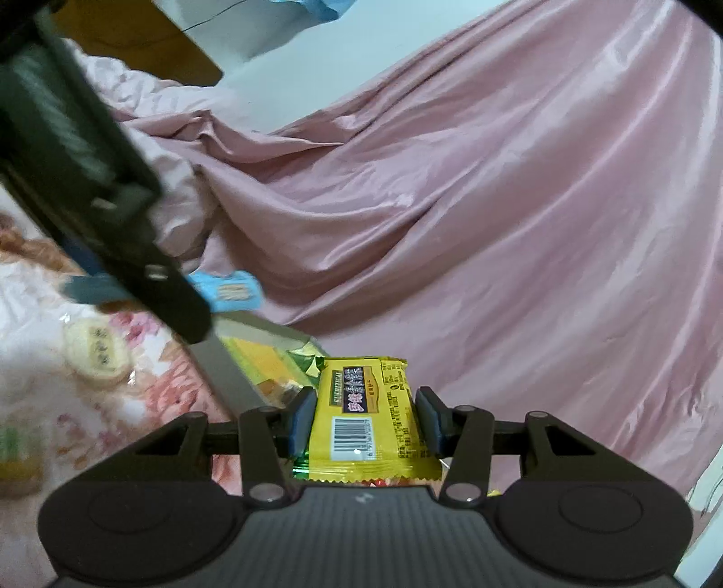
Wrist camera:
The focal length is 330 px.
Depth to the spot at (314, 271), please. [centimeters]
49.4
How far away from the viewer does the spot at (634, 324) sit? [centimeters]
41.9
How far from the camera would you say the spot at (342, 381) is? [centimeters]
13.7
